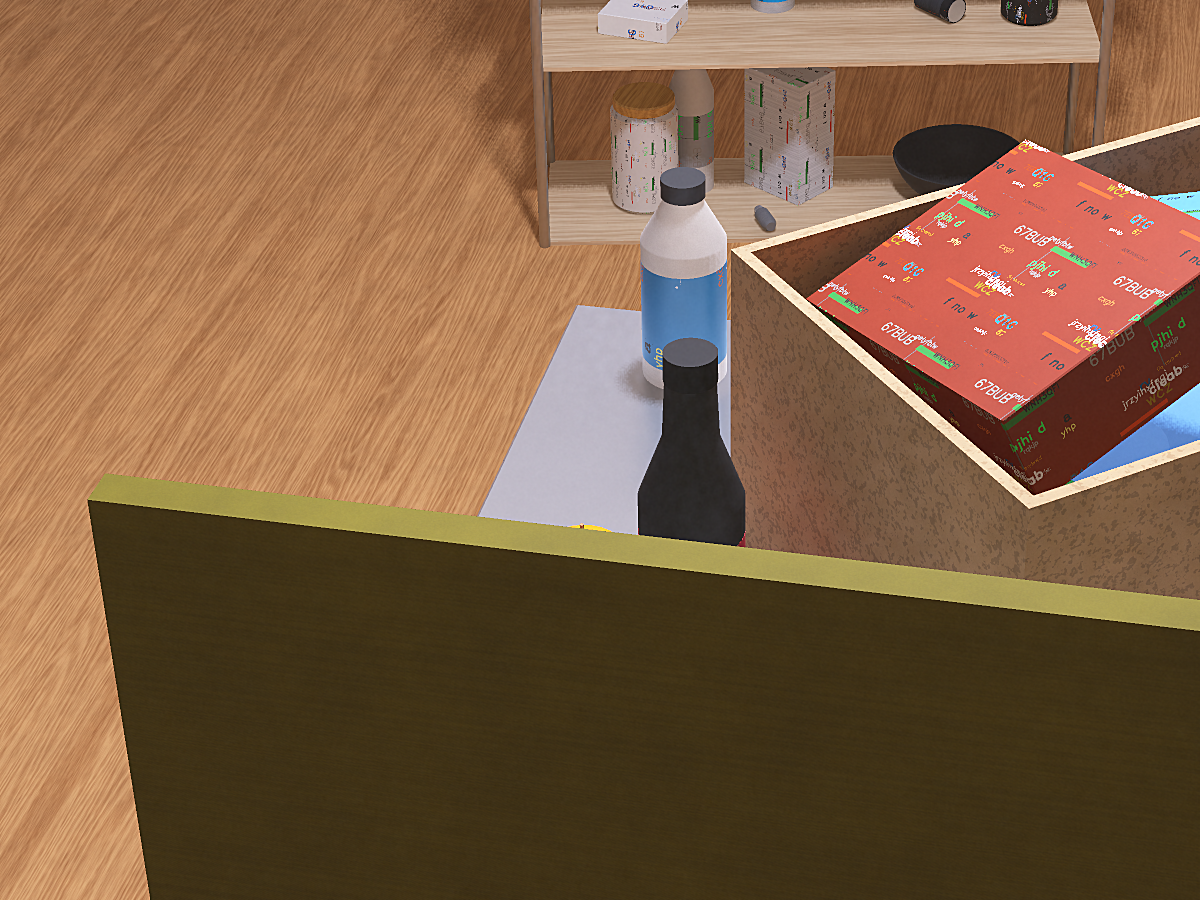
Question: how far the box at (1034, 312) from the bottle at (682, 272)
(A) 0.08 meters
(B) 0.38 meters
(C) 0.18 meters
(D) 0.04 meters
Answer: (B)

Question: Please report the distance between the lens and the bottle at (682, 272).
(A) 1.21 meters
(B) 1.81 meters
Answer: (B)

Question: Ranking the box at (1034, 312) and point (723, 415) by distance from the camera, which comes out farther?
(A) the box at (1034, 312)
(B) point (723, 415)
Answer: (B)

